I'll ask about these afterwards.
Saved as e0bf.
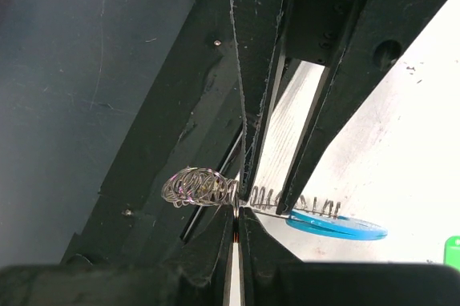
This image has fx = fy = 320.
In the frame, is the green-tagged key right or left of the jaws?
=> right
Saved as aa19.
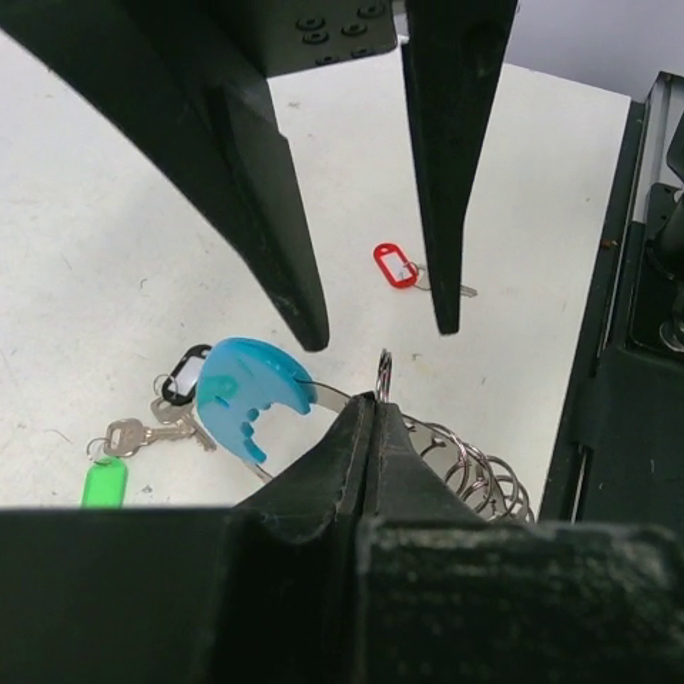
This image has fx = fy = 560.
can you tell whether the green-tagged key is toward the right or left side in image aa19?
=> left
